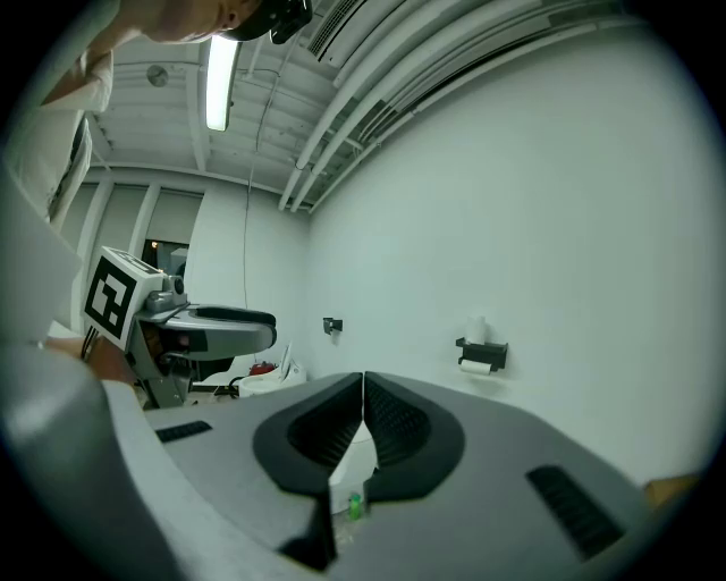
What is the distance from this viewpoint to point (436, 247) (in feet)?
2.452

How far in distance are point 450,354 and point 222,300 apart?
2259mm

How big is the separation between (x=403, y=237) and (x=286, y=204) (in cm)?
198.7

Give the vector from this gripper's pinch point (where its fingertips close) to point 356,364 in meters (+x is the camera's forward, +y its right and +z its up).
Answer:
(1.027, -0.041, -0.486)

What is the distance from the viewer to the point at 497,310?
1.684ft

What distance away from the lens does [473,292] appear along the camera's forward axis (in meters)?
0.592

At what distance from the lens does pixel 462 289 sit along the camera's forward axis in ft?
2.067

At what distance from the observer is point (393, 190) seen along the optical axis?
102.6 cm

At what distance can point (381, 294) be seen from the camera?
102.0 centimetres

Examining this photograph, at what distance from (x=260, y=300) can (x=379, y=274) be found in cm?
163.6

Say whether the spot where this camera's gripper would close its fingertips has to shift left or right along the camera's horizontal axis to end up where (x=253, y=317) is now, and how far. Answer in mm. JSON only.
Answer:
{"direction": "left", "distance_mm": 132}

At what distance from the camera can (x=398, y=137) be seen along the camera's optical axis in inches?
40.25

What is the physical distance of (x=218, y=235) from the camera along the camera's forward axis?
1697mm

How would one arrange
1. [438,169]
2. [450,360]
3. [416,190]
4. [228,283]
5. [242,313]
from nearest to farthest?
[242,313] < [450,360] < [438,169] < [416,190] < [228,283]

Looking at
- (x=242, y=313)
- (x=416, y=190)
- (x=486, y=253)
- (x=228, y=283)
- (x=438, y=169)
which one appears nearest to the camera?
(x=242, y=313)

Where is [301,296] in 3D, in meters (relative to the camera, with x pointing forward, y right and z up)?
(2.206, -0.833, -0.121)

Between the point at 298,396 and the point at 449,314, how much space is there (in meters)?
0.714

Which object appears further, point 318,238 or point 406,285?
point 318,238

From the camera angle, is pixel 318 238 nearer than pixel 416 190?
No

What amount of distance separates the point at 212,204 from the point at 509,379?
307.0cm

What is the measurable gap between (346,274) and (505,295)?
109.3cm

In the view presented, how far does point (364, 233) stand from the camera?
1235 millimetres

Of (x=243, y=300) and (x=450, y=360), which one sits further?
(x=243, y=300)

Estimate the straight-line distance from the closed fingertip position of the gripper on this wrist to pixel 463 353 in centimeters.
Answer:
64.9

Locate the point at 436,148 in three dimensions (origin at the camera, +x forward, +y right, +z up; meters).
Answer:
(0.764, 0.408, 0.787)

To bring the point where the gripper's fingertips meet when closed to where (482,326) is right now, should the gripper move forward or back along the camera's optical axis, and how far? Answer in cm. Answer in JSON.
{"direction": "forward", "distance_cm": 39.1}

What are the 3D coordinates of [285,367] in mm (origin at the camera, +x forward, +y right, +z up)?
(1399, -712, -724)
